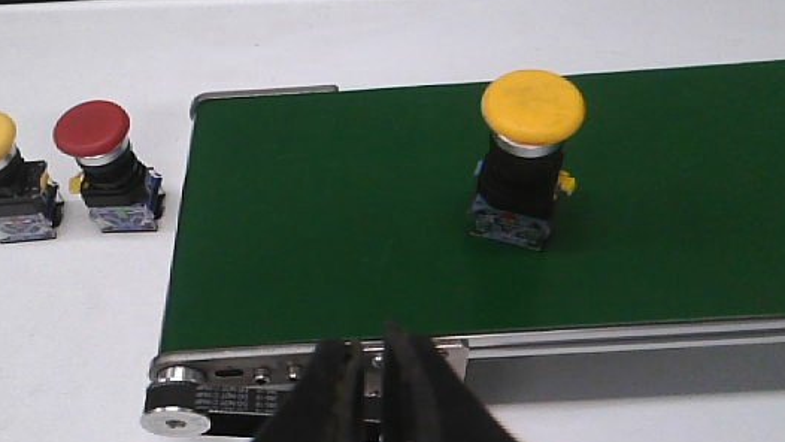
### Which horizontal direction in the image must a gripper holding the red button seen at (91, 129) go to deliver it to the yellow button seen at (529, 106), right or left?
Right.

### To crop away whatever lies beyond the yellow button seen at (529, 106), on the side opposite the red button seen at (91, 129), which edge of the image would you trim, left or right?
Right.

